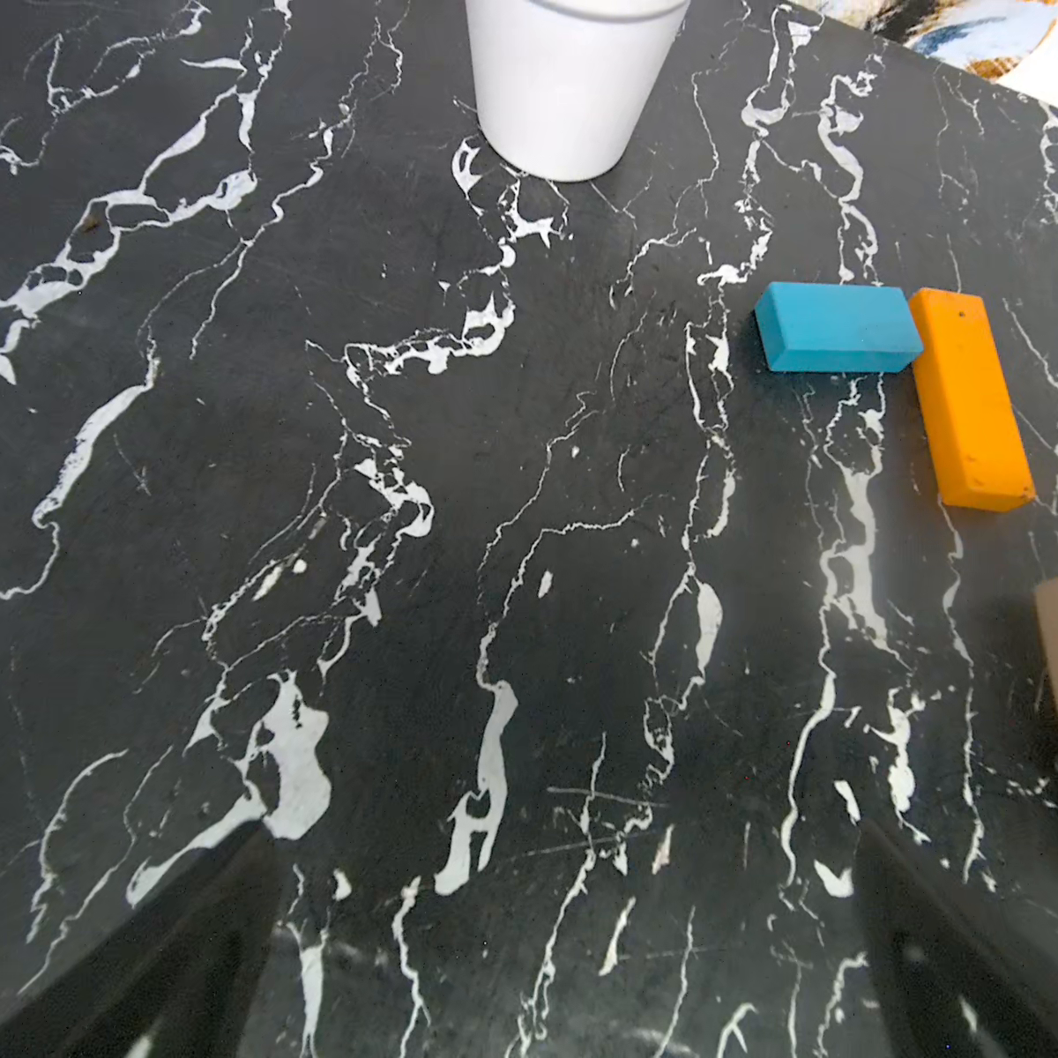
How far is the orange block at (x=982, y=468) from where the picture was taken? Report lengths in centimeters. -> 21.7
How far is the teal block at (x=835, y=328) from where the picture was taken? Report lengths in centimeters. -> 22.9
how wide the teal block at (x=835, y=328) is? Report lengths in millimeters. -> 33
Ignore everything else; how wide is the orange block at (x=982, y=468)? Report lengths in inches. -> 1.3
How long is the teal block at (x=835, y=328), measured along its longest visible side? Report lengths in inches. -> 2.5
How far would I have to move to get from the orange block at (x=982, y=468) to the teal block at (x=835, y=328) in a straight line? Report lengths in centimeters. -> 7.2
